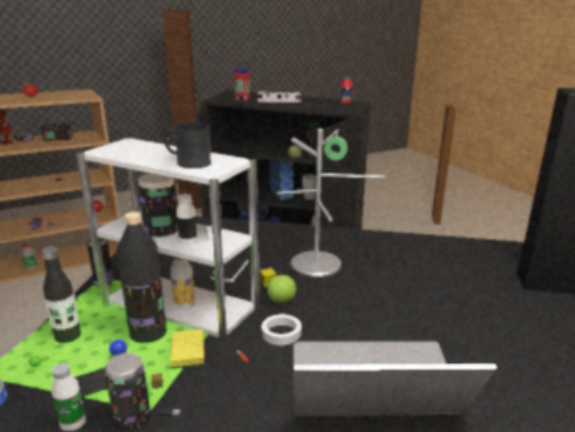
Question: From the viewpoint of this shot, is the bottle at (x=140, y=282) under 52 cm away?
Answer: No

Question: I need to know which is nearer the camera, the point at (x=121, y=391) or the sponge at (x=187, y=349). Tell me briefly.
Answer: The point at (x=121, y=391) is nearer the lens.

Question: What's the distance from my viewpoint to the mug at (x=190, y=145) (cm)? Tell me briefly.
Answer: Its depth is about 120 cm.

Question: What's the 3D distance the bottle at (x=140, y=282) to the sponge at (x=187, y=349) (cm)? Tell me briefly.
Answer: The distance is about 18 cm.

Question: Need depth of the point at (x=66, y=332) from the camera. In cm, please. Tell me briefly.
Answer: Around 130 cm.

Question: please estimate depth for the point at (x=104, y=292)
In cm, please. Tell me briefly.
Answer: It's about 145 cm away.

